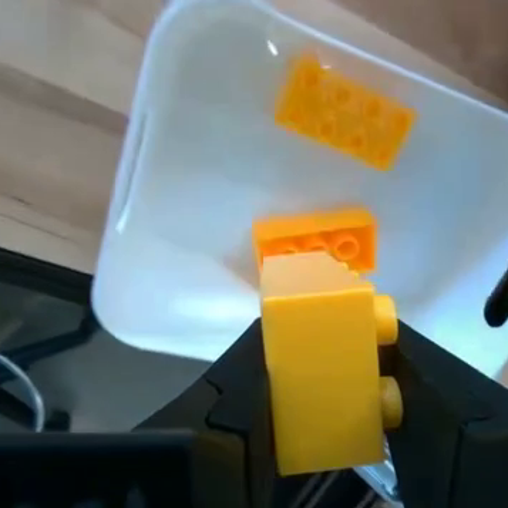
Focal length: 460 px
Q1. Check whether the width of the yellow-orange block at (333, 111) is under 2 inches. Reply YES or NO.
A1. YES

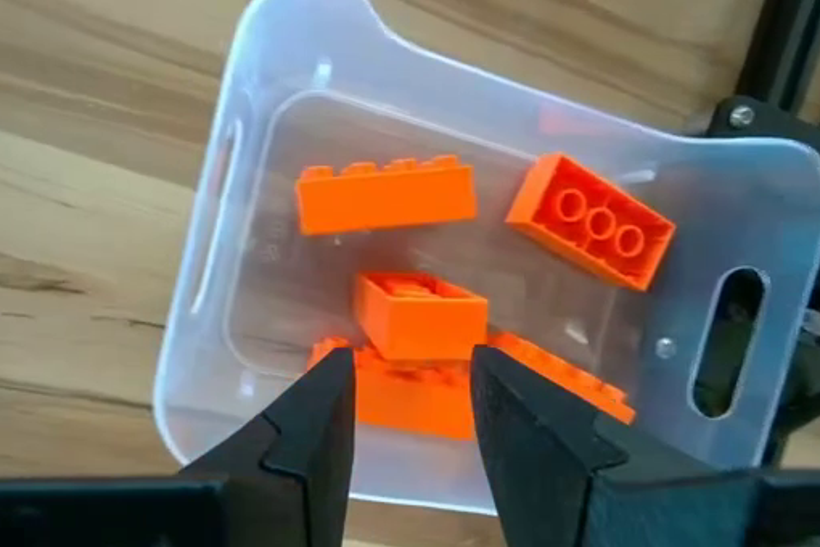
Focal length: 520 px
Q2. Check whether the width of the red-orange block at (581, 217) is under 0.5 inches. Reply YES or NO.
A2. NO

